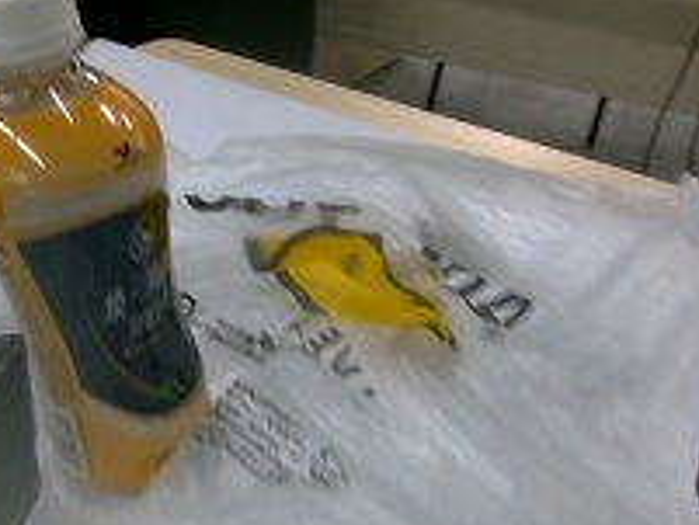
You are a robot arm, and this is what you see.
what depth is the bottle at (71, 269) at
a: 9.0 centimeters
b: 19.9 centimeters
b
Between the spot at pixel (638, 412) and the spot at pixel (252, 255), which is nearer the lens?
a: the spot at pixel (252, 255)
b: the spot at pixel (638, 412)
b
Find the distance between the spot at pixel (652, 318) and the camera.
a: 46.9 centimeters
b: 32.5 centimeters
b
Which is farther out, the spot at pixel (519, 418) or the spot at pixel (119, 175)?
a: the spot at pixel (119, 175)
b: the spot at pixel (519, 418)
b
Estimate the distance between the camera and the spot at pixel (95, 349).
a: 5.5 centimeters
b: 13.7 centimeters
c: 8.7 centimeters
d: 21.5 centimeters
d
